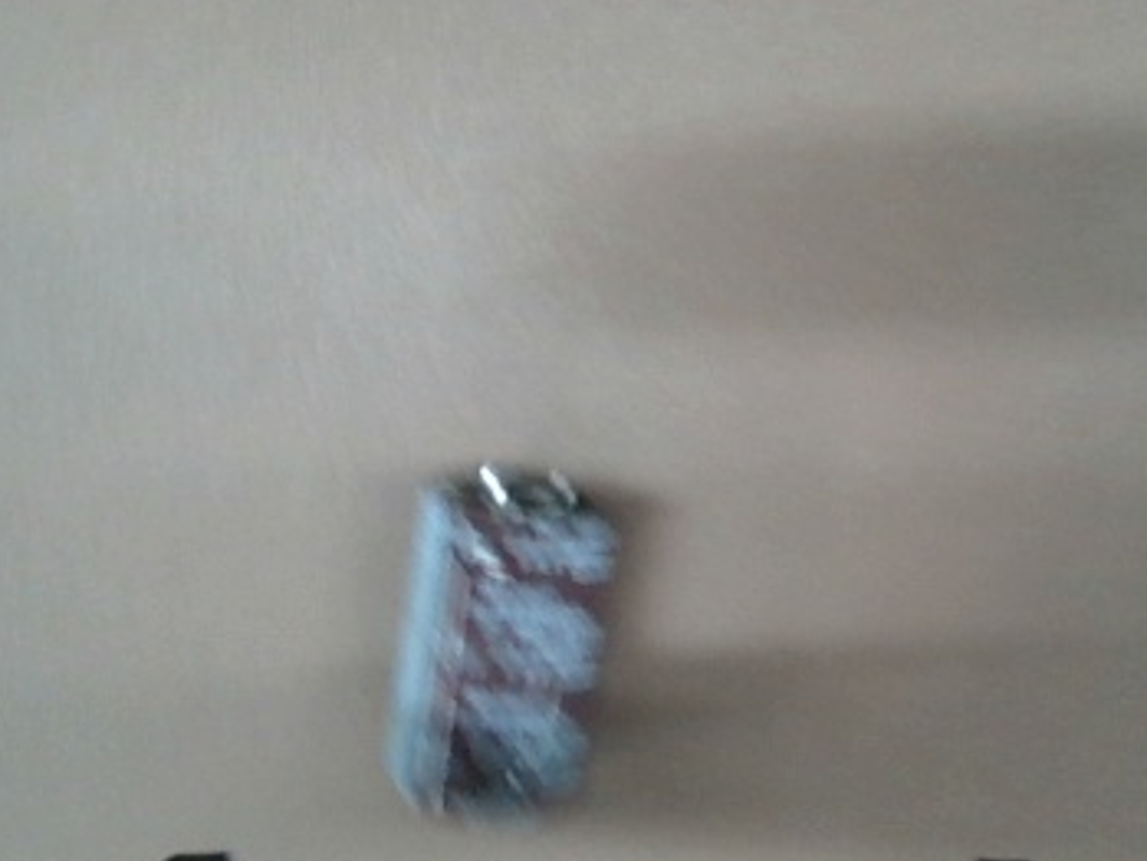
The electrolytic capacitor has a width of 0.030 m.
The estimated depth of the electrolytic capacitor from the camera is 0.185 m.
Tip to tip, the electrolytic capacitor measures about 0.052 m.
